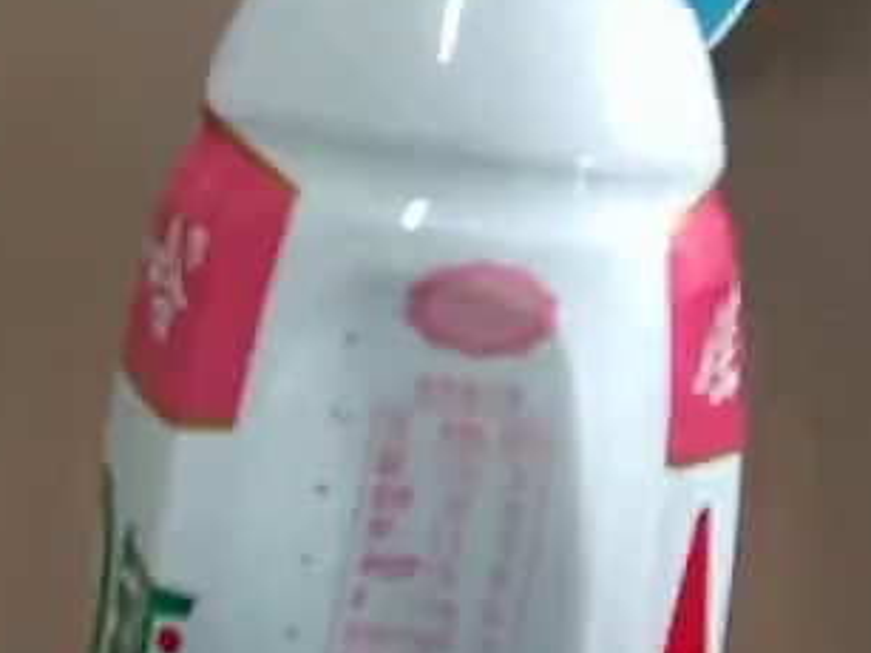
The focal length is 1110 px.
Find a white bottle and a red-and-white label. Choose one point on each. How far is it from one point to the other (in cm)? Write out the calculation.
White bottle: pixel (424, 435), depth ~ 8.5 cm
Red-and-white label: pixel (222, 208), depth ~ 8.7 cm
Difference across the image ~ 2.4 cm
Depth difference = 8.7 - 8.5 = 0.2 cm
Distance = sqrt(difference across the image**2 + depth difference**2) = sqrt(2.4**2 + 0.2**2) = 2.4 cm
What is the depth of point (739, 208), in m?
0.272
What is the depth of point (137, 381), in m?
0.091
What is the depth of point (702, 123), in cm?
9.5
